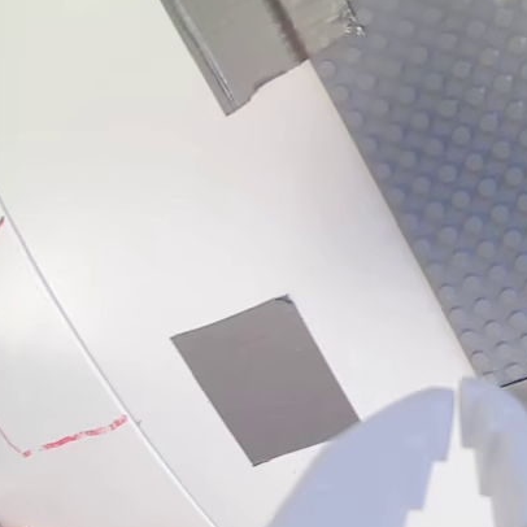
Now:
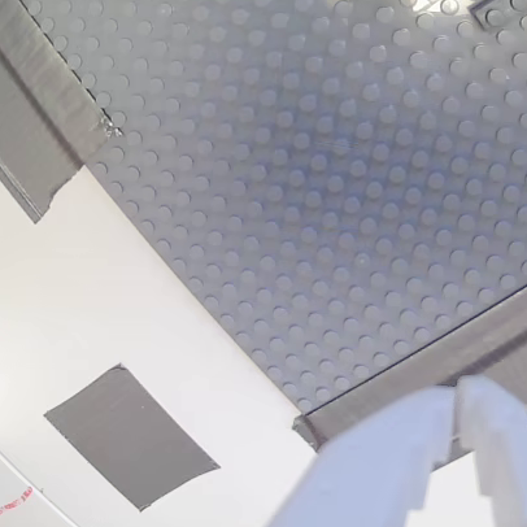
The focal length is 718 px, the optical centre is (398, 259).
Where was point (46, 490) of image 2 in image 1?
[143, 422]
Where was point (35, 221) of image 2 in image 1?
[228, 113]
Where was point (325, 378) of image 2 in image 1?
[522, 354]
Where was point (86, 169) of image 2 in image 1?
[309, 65]
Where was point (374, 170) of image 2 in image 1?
out of view
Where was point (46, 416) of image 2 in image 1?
[173, 339]
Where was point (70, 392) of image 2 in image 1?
[214, 317]
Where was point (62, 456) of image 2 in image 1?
[179, 388]
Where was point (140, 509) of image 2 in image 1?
[254, 464]
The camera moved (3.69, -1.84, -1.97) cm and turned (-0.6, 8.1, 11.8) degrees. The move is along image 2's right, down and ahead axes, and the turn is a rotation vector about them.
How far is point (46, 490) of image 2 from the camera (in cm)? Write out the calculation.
Same point in image 1: (143, 422)
Lens distortion: too large to triangulate
Estimated depth ≈ 26.1 cm
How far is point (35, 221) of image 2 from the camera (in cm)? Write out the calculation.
Same point in image 1: (228, 113)
Lens distortion: too large to triangulate
Estimated depth ≈ 21.0 cm
